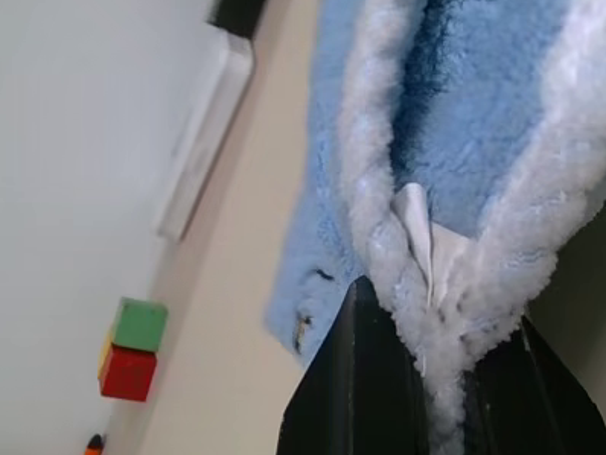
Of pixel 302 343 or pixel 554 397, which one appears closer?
pixel 554 397

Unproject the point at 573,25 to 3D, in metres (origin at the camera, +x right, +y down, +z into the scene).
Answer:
(0.033, -0.025, 0.071)

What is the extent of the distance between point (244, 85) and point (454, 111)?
17.69 inches

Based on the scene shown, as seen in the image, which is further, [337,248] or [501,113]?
[337,248]

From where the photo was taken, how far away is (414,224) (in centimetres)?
7.7

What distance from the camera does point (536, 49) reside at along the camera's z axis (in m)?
0.08

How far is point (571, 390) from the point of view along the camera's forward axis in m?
0.06

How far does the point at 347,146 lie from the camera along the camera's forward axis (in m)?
0.09

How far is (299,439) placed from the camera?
61 mm

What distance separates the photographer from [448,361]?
0.210 ft

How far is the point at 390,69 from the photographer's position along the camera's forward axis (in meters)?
0.09

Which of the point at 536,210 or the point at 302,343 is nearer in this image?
the point at 536,210

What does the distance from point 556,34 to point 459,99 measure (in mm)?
17

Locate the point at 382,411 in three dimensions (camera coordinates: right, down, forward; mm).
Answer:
(8, 19, 59)

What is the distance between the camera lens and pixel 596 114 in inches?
2.51

